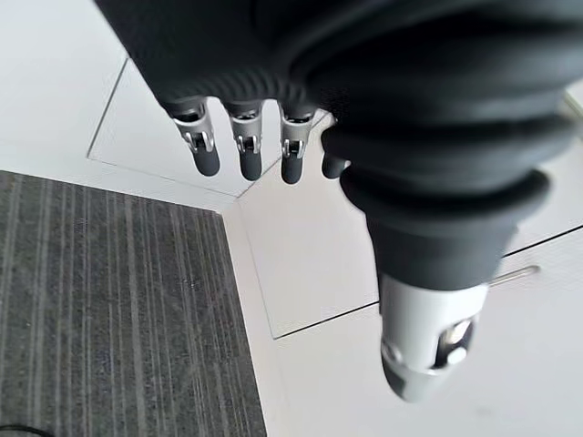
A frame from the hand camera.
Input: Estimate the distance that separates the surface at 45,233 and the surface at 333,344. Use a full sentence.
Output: The distance separating the surface at 45,233 and the surface at 333,344 is roughly 0.594 metres.
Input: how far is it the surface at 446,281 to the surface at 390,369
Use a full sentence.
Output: Taking depth into account, the surface at 446,281 and the surface at 390,369 are 0.038 metres apart.
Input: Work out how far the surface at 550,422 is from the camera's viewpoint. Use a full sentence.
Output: From the viewpoint of this photo, the surface at 550,422 is 0.338 metres away.
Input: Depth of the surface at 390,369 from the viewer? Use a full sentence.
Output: The depth at the surface at 390,369 is 0.085 metres.
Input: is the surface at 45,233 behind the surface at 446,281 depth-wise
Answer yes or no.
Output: Yes
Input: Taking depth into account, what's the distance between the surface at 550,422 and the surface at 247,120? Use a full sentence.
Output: A string stretched from the surface at 550,422 to the surface at 247,120 would measure 0.483 metres.
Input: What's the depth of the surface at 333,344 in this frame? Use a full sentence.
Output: The surface at 333,344 appears at a camera distance of 0.568 metres.
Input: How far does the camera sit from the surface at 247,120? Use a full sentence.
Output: From the viewpoint of this photo, the surface at 247,120 is 0.144 metres away.
